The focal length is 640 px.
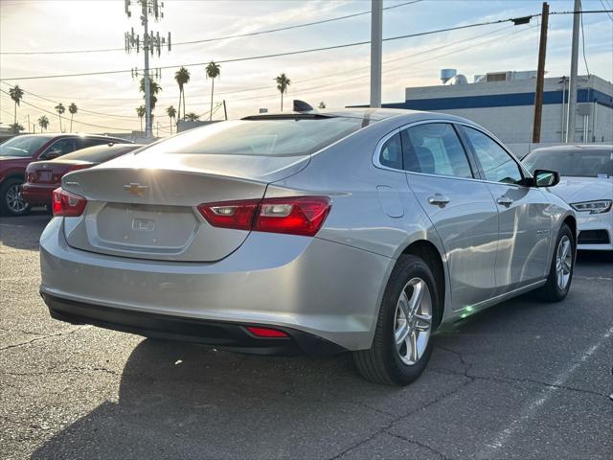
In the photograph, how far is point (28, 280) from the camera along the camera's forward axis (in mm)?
6516

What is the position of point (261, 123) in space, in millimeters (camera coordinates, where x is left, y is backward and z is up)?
(303, -4375, 726)

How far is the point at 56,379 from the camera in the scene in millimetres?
3812

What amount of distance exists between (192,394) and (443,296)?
1692 millimetres

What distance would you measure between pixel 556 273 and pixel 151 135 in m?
36.1

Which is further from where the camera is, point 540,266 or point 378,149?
point 540,266

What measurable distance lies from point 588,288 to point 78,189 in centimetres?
543

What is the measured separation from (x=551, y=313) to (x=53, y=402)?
4.22 meters

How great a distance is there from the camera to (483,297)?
466 centimetres

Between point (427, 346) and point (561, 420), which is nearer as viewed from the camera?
point (561, 420)

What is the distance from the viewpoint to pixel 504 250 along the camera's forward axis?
485 cm

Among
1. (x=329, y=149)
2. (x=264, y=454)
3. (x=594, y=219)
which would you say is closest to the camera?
(x=264, y=454)

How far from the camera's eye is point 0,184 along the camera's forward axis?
11922mm

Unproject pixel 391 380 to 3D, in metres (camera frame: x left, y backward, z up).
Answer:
(-0.49, -3.71, -0.87)

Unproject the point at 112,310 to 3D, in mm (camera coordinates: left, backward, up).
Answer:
(991, -3287, -414)

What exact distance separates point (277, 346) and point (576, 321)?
3.41 m

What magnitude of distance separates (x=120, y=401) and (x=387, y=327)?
59.8 inches

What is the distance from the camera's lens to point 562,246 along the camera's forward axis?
20.4ft

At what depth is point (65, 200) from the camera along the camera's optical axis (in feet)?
12.1

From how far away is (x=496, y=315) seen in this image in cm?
566

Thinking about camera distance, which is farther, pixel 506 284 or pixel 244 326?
pixel 506 284

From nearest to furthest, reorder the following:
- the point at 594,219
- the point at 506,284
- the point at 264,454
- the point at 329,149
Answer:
the point at 264,454
the point at 329,149
the point at 506,284
the point at 594,219

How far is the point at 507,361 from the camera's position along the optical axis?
435 cm
